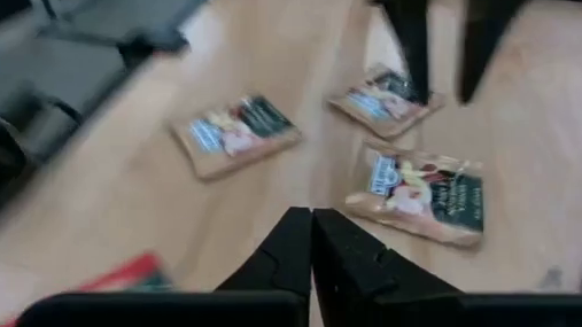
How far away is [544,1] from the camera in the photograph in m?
0.441

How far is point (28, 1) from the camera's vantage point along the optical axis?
76.27 inches

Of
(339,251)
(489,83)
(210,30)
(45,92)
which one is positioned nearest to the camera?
(339,251)

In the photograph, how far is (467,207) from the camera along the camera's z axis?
0.220m

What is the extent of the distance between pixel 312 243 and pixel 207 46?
300mm

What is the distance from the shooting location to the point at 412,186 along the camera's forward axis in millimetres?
229

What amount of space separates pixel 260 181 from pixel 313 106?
0.086 metres

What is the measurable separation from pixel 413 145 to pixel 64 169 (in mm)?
230

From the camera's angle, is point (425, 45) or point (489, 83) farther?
point (489, 83)

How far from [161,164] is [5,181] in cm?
8.4

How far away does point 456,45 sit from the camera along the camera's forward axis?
14.16 inches

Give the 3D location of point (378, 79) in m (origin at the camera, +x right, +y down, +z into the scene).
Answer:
(0.071, -0.069, 0.307)

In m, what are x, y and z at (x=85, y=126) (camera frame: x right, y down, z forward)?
(-0.147, -0.026, 0.255)

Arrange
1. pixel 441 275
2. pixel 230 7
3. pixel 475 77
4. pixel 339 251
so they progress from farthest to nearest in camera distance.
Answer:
pixel 230 7 > pixel 475 77 > pixel 441 275 > pixel 339 251

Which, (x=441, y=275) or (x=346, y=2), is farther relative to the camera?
(x=346, y=2)

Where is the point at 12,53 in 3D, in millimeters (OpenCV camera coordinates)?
(-1435, -566, 1800)

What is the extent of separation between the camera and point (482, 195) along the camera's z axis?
0.227m

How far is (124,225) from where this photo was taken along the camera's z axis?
0.662ft

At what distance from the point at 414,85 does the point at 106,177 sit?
0.195 metres

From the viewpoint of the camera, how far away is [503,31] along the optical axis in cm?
20.0

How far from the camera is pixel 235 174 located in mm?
232

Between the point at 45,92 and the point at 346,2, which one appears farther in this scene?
the point at 346,2

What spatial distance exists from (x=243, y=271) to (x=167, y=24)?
35.5cm
